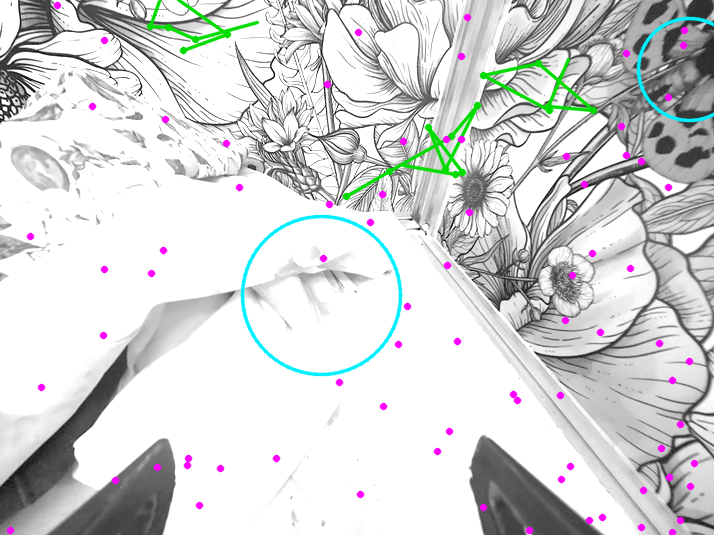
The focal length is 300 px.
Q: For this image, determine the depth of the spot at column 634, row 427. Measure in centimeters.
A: Approx. 27.8 cm.
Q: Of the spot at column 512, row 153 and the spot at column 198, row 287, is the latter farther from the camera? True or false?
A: False.
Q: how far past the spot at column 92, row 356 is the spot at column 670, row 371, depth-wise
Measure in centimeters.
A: Approx. 16.3 cm.
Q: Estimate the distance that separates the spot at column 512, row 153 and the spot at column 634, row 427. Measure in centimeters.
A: Approx. 27.9 cm.
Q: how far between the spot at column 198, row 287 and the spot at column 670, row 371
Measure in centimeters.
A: Approx. 34.0 cm.
